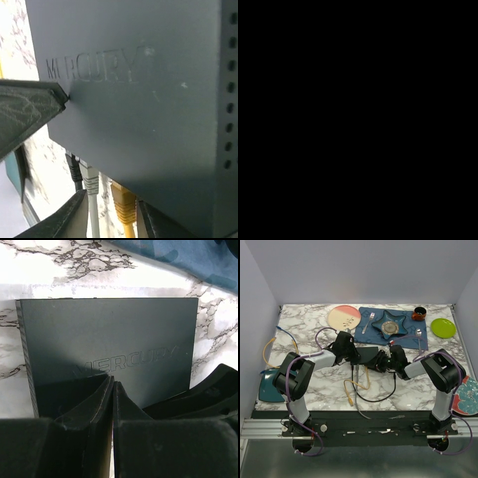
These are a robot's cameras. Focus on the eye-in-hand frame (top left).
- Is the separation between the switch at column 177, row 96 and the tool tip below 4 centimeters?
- no
